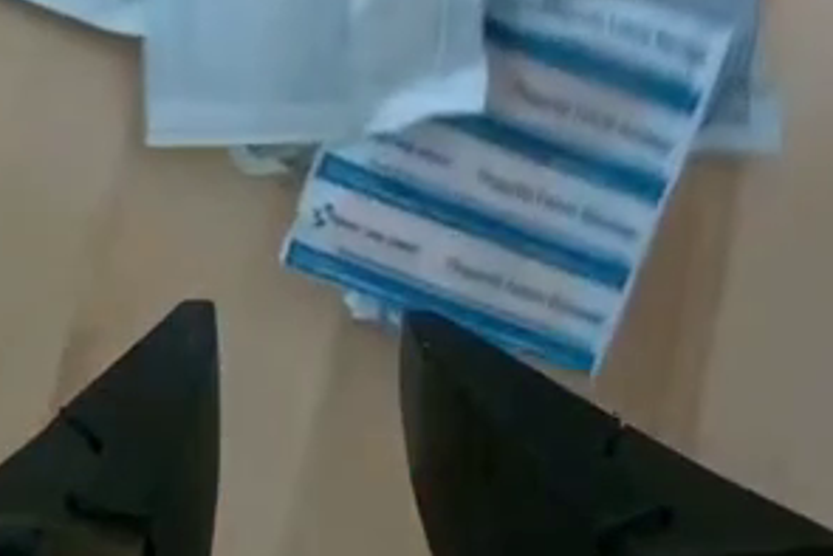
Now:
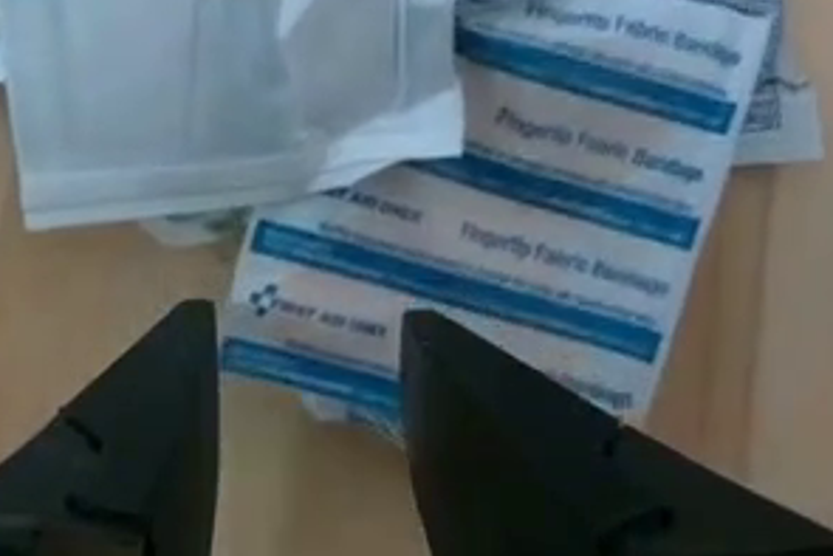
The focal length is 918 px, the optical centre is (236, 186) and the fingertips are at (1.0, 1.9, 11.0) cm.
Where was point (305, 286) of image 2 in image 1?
[355, 208]
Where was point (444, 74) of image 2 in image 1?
[474, 52]
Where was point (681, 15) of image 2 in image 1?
[662, 20]
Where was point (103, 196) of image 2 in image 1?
[209, 125]
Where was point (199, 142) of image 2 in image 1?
[285, 90]
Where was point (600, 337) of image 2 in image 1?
[581, 269]
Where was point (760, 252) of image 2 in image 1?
[724, 225]
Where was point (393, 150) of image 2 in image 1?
[431, 107]
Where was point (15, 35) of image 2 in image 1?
[155, 1]
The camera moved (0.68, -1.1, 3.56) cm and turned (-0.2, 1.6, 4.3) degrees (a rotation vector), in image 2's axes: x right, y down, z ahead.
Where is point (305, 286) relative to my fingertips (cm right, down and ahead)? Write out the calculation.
In image 1: (355, 208)
Lens distortion: small
Without the rotation = (355, 208) rotated by (0.2, -1.6, -4.3) degrees = (330, 197)
Shift in y = 197 - 286 = -89 px
Pixels from centre = 197 - 186 = 11 px
Depth = (focal length · move down - pixels from centre · move ahead) / shift = (918 · (-1.1) - 11 · 3.56) / (-89) = (-1009.8 - 39.16) / (-89) = -1048.96 / (-89) = 11.8 cm
Right of the camera = (x - centre x) · depth / focal length = (305 - 236) · 11.8 / 918 = 0.9 cm
Down from the camera = (y - centre y) · depth / focal length = (286 - 186) · 11.8 / 918 = 1.3 cm
Offset = (right, down, depth) - fingertips = (0.9, 1.3, 11.8) - (1.0, 1.9, 11.0) = (-0.1, -0.6, 0.8) cm
Would the fingertips close on that exact spot? maybe
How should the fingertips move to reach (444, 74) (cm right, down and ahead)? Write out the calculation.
In image 1: (474, 52)
Lens distortion: small
Without the rotation = (474, 52) rotated by (0.2, -1.6, -4.3) degrees = (436, 33)
Shift in y = 33 - 74 = -41 px
Pixels from centre = 33 - 186 = -153 px
Depth = (focal length · move down - pixels from centre · move ahead) / shift = (918 · (-1.1) - (-153) · 3.56) / (-41) = (-1009.8 - (-544.68)) / (-41) = -465.12 / (-41) = 11.3 cm
Right of the camera = (x - centre x) · depth / focal length = (444 - 236) · 11.3 / 918 = 2.6 cm
Down from the camera = (y - centre y) · depth / focal length = (74 - 186) · 11.3 / 918 = -1.4 cm
Offset = (right, down, depth) - fingertips = (2.6, -1.4, 11.3) - (1.0, 1.9, 11.0) = (1.6, -3.3, 0.3) cm
Would the fingertips close on that exact spot? no
